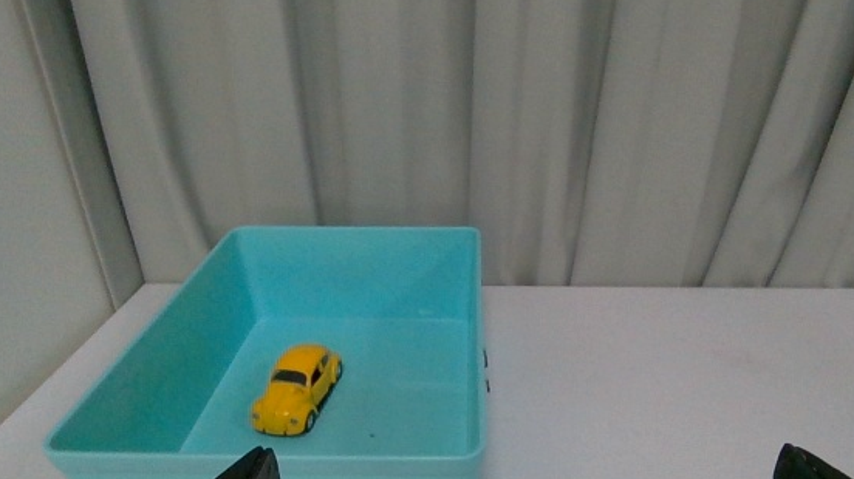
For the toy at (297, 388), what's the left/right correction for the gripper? It's 5.3 in left.
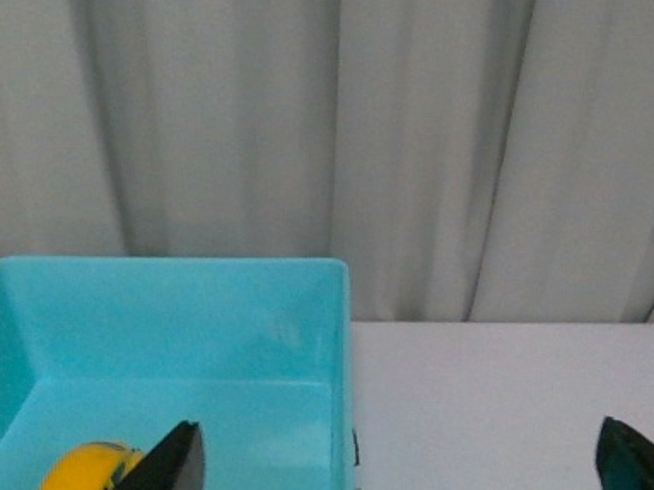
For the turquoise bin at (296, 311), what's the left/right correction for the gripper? It's 1.2 in left.
